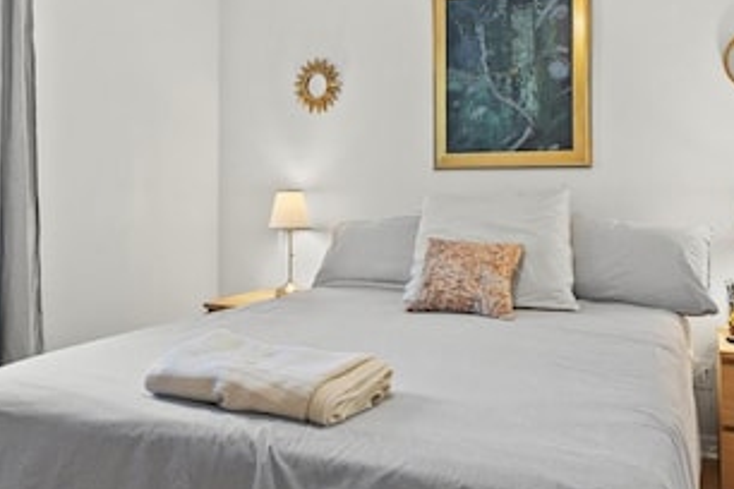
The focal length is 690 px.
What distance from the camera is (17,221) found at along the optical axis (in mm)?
2862

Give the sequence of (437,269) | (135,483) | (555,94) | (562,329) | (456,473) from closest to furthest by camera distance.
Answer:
(456,473), (135,483), (562,329), (437,269), (555,94)

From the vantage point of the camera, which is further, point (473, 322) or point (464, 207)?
point (464, 207)

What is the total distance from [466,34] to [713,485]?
90.0 inches

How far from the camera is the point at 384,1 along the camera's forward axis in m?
3.62

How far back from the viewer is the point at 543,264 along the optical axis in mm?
2679

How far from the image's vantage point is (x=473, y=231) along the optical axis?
283cm

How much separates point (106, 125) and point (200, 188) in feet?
2.42

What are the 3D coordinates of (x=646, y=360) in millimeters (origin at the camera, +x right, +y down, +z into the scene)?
(752, 306, 1846)

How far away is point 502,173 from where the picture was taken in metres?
3.38

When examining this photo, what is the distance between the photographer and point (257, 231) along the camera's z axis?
409 cm

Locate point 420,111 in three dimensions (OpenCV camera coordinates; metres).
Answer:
(0.29, -0.70, 3.56)

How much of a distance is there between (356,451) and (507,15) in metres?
2.62

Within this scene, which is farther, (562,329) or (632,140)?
(632,140)

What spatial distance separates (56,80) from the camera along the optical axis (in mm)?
3162

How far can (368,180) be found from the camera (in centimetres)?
371

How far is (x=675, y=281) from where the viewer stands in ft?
8.44

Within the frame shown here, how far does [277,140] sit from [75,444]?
2690mm

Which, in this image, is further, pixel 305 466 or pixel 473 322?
pixel 473 322

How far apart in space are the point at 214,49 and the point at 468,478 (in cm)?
350

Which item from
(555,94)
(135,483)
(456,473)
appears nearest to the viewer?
(456,473)

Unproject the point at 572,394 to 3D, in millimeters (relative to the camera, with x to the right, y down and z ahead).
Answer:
(459, 328, 1545)

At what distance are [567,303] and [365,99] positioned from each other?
5.48ft
